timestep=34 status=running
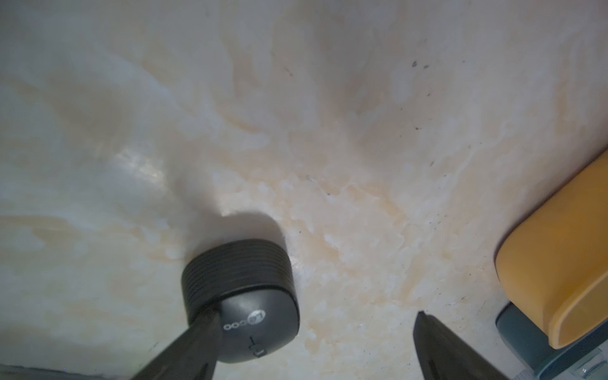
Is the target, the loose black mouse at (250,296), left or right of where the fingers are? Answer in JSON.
{"answer": "left"}
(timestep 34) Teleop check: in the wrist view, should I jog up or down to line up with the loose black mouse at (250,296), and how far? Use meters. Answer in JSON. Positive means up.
{"up_m": 0.002}
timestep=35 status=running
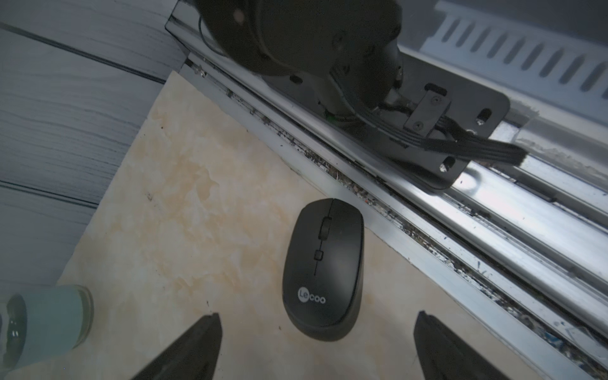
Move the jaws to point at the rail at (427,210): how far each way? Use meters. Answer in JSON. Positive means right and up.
{"right_m": 0.085, "up_m": 0.012}
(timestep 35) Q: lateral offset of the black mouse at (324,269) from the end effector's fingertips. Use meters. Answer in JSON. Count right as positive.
{"right_m": 0.010}
